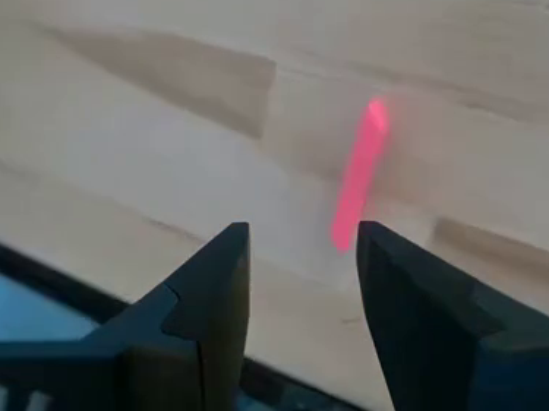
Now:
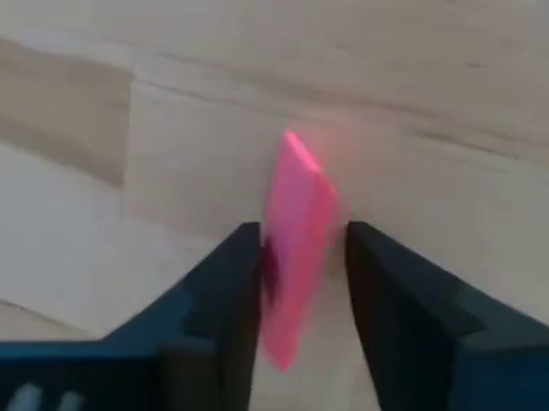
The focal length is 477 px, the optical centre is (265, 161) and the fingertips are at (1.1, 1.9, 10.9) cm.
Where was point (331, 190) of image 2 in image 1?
[396, 140]
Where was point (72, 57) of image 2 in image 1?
[237, 51]
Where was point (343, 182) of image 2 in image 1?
[407, 133]
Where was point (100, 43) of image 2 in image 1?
[256, 43]
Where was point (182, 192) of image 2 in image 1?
[300, 141]
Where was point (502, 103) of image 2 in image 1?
[518, 83]
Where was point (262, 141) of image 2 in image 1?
[356, 106]
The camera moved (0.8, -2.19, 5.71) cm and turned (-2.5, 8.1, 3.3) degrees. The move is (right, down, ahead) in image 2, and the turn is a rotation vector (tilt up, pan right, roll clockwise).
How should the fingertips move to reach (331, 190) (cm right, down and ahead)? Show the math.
In image 1: (396, 140)
Lens distortion: small
Without the rotation = (396, 140) rotated by (2.5, -8.1, -3.3) degrees = (324, 115)
Shift in y = 115 - 190 = -75 px
Pixels from centre = 115 - 161 = -46 px
Depth = (focal length * move down - pixels from centre * move ahead) / shift = (477 * (-2.19) - (-46) * 5.71) / (-75) = (-1044.63 - (-262.66)) / (-75) = -781.97 / (-75) = 10.4 cm
Right of the camera = (x - centre x) * depth / focal length = (331 - 265) * 10.4 / 477 = 1.4 cm
Down from the camera = (y - centre y) * depth / focal length = (190 - 161) * 10.4 / 477 = 0.6 cm
Offset = (right, down, depth) - fingertips = (1.4, 0.6, 10.4) - (1.1, 1.9, 10.9) = (0.3, -1.3, -0.5) cm
Between the fingers? maybe
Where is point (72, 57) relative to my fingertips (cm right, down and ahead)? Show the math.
In image 1: (237, 51)
Lens distortion: small
Without the rotation = (237, 51) rotated by (2.5, -8.1, -3.3) degrees = (160, 30)
Shift in x = 160 - 72 = 88 px
Pixels from centre = 160 - 265 = -105 px
Depth = (focal length * move right - pixels from centre * move ahead) / shift = (477 * 0.8 - (-105) * 5.71) / 88 = (381.6 - (-599.55)) / 88 = 981.15 / 88 = 11.1 cm
Right of the camera = (x - centre x) * depth / focal length = (72 - 265) * 11.1 / 477 = -4.5 cm
Down from the camera = (y - centre y) * depth / focal length = (57 - 161) * 11.1 / 477 = -2.4 cm
Offset = (right, down, depth) - fingertips = (-4.5, -2.4, 11.1) - (1.1, 1.9, 10.9) = (-5.6, -4.3, 0.2) cm
Between the fingers? no
